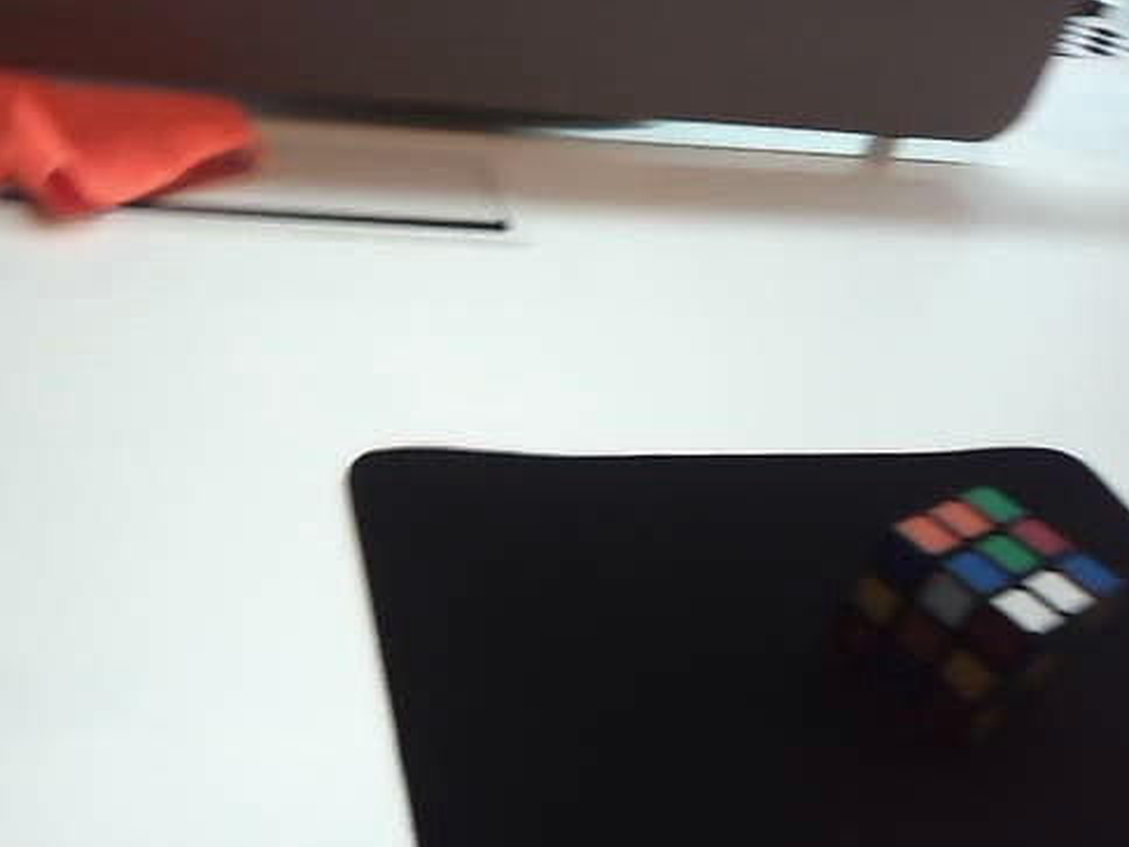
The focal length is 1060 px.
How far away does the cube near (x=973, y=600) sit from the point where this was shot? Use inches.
Looks like 13.6 in.

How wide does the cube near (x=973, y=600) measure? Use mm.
Approximately 74 mm.

